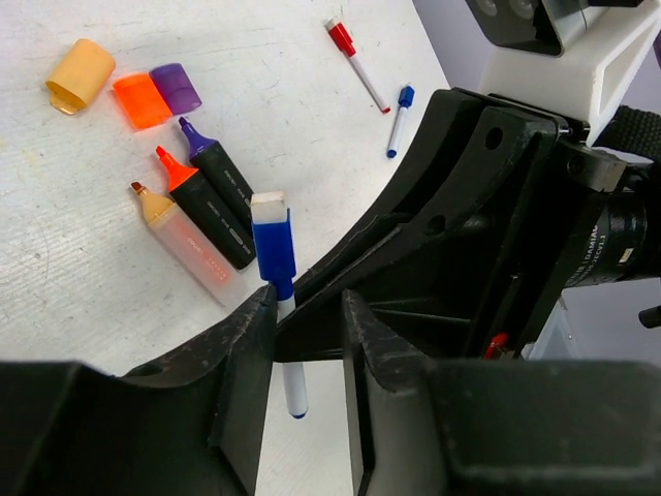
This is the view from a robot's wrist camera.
Query: Please say if the orange cap located at (142,100) is on the left or right of the tool.
Result: Left
Query: Give the along-axis distance from the fingertip plane to the purple cap located at (177,88).
Result: 18 cm
Query: How far forward is the orange cap located at (142,100), measured from the fingertips along where the gripper points?
Result: 16 cm
Query: How far laterally do the gripper fingers have to travel to be aligned with the purple cap located at (177,88)?
Result: Left: 10 cm
